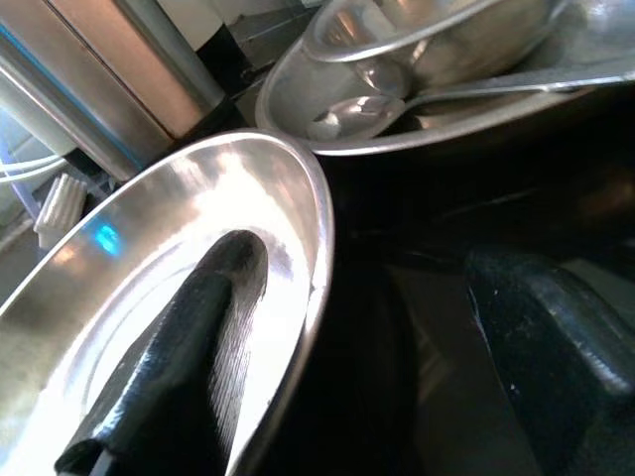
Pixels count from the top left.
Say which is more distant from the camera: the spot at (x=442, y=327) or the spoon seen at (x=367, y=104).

Probably the spoon seen at (x=367, y=104).

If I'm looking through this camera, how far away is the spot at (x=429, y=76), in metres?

Estimated at 0.144 metres.

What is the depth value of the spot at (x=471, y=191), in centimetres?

13.5 centimetres from the camera.

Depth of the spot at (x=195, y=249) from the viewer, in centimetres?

That's 19.9 centimetres.

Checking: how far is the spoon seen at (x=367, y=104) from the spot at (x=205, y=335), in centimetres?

My estimate is 13.2 centimetres.

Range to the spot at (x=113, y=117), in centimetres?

Somewhere near 28.1 centimetres.

